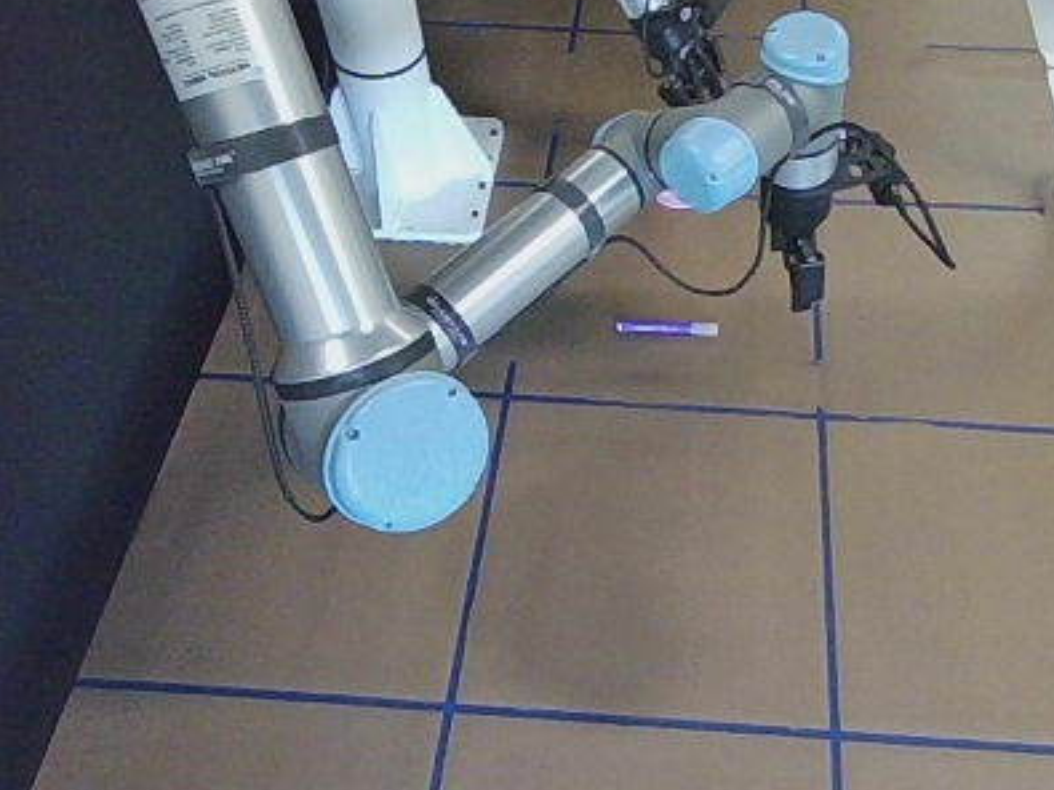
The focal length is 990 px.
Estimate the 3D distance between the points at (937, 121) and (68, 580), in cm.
140.4
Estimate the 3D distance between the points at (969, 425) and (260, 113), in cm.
91.9
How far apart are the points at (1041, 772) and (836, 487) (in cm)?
37.6
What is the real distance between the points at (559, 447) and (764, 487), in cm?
25.5
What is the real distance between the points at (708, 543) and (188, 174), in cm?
69.1
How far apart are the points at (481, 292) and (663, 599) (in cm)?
42.0
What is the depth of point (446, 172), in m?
1.457
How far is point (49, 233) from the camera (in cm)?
107.0
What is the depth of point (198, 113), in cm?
60.7
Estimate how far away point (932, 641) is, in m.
1.064
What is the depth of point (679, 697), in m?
1.030
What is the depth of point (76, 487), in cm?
118.6
